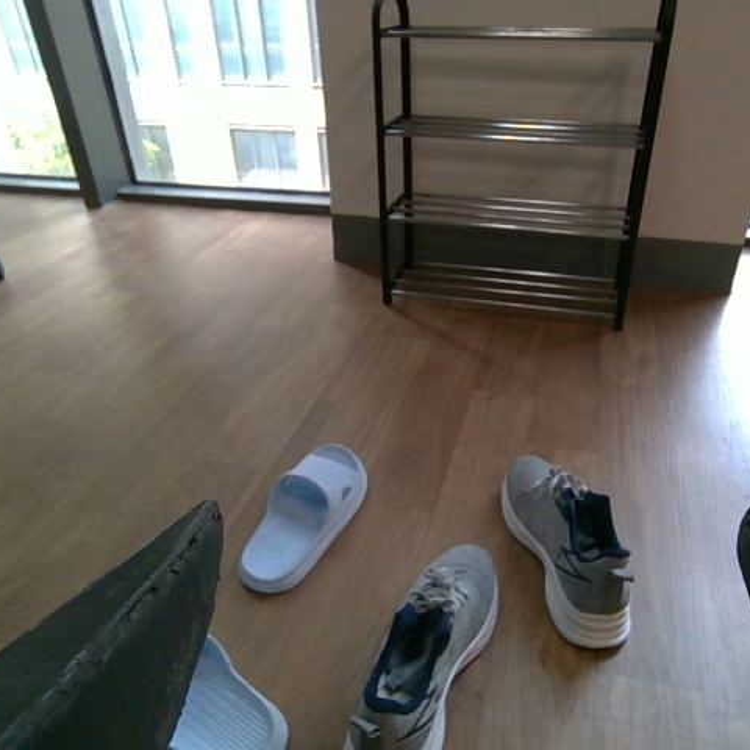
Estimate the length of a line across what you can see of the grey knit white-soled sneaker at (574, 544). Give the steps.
True size ≈ 23.9 cm
Edge pixels: (532, 456), (621, 643)
Apparent size = sqrt((621 - 532)^2 + (643 - 456)^2) = 207 px
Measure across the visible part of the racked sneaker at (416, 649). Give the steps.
True size ≈ 7.4 cm
Edge pixels: (388, 637), (460, 668)
Apparent size = sqrt((460 - 388)^2 + (668 - 637)^2) = 78 px
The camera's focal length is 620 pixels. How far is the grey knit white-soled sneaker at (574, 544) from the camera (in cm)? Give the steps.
Depth = focal length * true size / apparent size = 620 * 23.9 / 207 = 71.6 cm
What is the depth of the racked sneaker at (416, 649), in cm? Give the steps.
Depth = focal length * true size / apparent size = 620 * 7.4 / 78 = 58.8 cm
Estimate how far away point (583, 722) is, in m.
0.588
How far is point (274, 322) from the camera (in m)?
1.288
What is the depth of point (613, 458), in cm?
90.8
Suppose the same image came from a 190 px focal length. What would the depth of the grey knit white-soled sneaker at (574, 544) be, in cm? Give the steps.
Depth = focal length * true size / apparent size = 190 * 23.9 / 207 = 21.9 cm
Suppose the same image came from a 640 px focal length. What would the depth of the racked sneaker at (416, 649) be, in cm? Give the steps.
Depth = focal length * true size / apparent size = 640 * 7.4 / 78 = 60.7 cm
